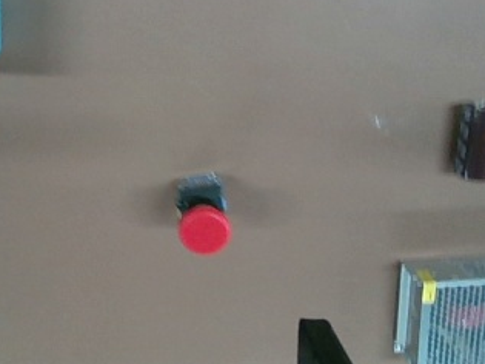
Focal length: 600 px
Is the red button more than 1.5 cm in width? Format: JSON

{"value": true}

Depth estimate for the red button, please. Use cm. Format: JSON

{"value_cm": 44.0}

